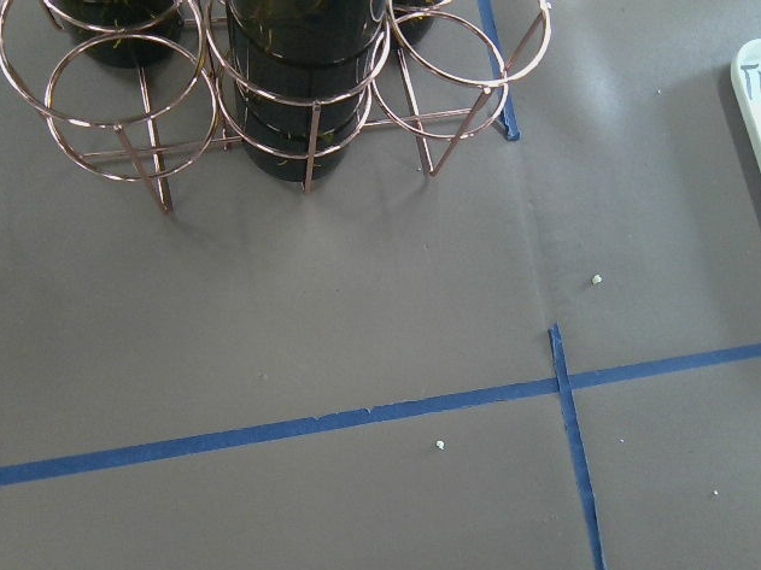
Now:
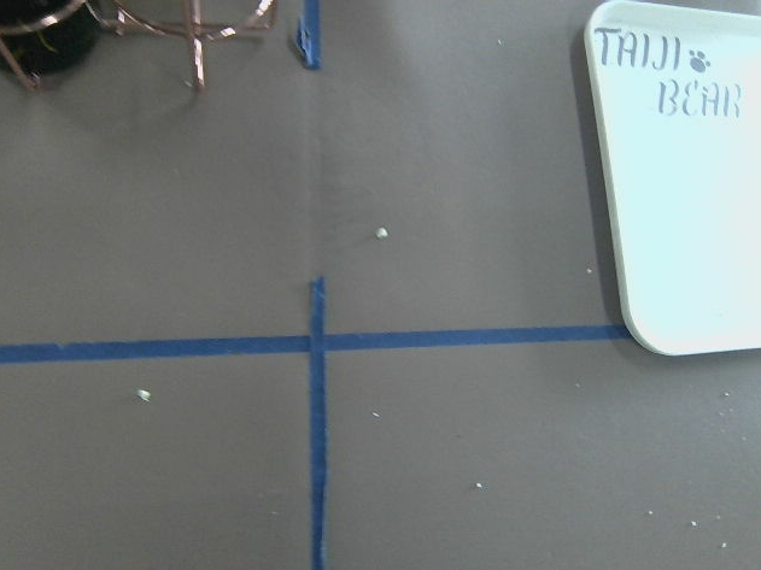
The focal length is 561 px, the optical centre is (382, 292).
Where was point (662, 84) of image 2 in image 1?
out of view
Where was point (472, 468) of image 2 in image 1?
[707, 477]
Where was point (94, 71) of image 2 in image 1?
[346, 170]
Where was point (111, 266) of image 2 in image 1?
[391, 337]
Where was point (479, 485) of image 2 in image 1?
[716, 492]
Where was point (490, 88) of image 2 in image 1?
[659, 135]
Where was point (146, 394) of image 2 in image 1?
[442, 444]
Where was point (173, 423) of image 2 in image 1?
[464, 467]
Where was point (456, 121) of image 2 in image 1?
[637, 169]
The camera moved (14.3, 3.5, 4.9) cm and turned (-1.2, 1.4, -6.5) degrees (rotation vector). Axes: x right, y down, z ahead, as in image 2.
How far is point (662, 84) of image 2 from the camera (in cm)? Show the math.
In image 1: out of view, so can't triangulate
Depth by eye ≈ 42.7 cm
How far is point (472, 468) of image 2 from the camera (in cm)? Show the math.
In image 1: (707, 477)
Lens distortion: small
Corrected for the turn = (707, 477) rotated by (1.2, -1.4, 6.5) degrees = (665, 496)
Shift in x = 665 − 472 = 193 px
Pixels from centre = 665 − 382 = 283 px
Depth = (focal length × move right − pixels from centre × move ahead) ÷ shift = (561 × 14.3 − 283 × 4.9) ÷ 193 = (8022.3 − 1386.7) ÷ 193 = 6635.6 ÷ 193 = 34.4 cm
